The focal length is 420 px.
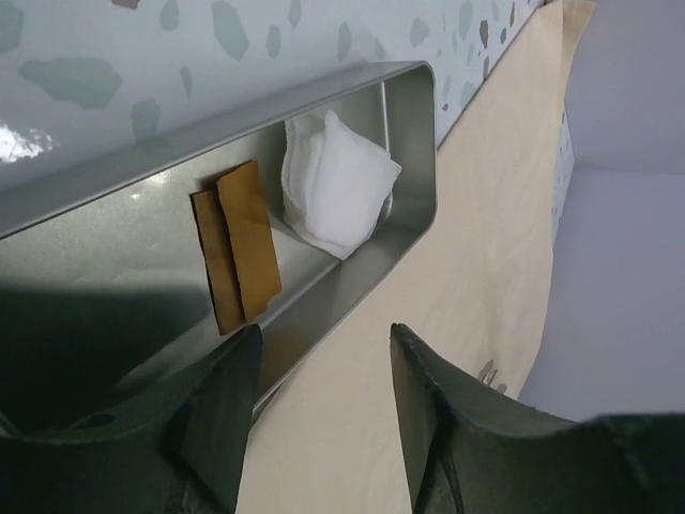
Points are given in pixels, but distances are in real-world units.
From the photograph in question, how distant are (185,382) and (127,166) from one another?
0.057m

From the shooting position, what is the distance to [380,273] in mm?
210

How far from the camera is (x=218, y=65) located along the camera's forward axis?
5.34 inches

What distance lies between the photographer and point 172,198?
13.1 centimetres

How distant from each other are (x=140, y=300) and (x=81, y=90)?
0.061 metres

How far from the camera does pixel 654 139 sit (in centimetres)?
66.8

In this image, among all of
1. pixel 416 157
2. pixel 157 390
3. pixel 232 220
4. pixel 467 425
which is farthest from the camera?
pixel 416 157

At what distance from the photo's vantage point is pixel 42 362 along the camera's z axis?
0.110 meters

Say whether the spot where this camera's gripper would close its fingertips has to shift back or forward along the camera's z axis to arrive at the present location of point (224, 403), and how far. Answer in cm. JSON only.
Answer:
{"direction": "back", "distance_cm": 4.8}

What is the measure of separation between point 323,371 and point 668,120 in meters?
0.668

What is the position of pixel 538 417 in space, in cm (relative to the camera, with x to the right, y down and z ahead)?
(3.2, 2.6, 7.0)

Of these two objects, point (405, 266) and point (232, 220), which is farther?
point (405, 266)

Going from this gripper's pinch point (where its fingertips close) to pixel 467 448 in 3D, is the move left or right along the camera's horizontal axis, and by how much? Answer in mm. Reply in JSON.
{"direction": "right", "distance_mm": 26}

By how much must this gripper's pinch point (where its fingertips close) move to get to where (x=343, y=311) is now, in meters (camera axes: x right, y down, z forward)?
(0.005, -0.002, 0.039)

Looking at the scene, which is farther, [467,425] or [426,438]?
[426,438]

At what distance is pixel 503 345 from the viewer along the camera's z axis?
0.578m

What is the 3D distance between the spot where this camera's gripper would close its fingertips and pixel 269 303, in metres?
0.039

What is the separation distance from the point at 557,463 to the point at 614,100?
70.1 centimetres

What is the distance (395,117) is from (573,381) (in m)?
0.781

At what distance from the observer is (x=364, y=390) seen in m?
0.261

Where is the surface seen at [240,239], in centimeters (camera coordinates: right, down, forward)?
(-4.0, -0.8, 15.3)

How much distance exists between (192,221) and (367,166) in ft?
0.264

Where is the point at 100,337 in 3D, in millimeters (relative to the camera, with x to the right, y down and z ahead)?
(-73, 23, 121)

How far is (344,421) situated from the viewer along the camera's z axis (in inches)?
9.76

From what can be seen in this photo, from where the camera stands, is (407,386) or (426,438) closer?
(426,438)

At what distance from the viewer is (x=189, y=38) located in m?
0.126

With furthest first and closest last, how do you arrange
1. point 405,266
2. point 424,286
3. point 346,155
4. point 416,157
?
point 424,286, point 405,266, point 416,157, point 346,155
